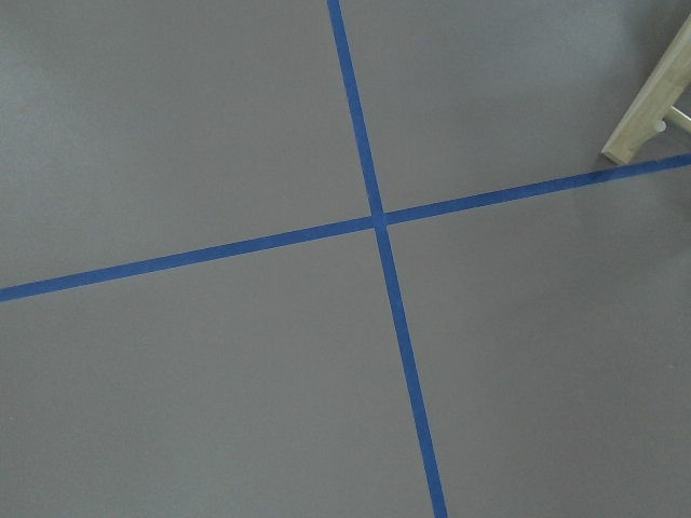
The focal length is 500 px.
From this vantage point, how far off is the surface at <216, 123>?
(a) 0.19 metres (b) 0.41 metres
b
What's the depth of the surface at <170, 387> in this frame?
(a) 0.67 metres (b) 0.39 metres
b
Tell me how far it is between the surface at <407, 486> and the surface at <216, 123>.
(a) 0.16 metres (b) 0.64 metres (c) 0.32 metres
c
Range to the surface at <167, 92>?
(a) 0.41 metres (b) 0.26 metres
a
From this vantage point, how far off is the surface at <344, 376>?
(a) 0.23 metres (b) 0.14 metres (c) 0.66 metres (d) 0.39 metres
d
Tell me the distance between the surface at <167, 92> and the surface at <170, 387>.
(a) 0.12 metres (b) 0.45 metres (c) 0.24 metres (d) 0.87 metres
c
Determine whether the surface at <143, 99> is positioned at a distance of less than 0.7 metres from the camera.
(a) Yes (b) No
a
